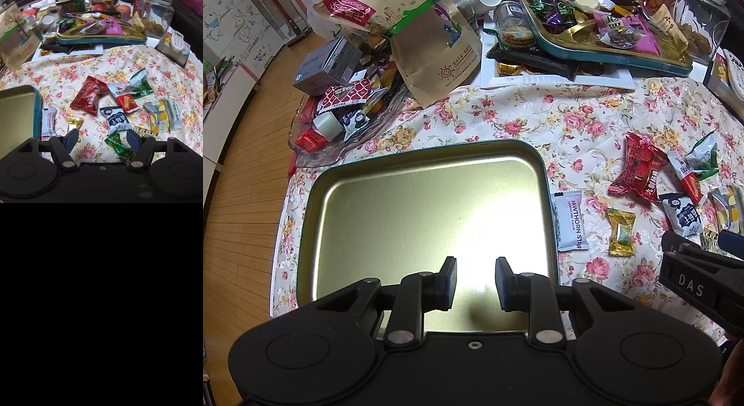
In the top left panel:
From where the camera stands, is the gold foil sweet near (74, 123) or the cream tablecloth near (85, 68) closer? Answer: gold foil sweet
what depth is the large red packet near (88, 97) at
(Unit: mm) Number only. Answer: 229
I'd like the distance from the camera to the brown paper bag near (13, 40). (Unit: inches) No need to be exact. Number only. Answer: 10
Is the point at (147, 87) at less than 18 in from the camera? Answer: Yes.
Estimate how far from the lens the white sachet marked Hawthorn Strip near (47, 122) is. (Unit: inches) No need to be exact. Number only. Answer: 9
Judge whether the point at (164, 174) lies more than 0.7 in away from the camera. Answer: Yes.
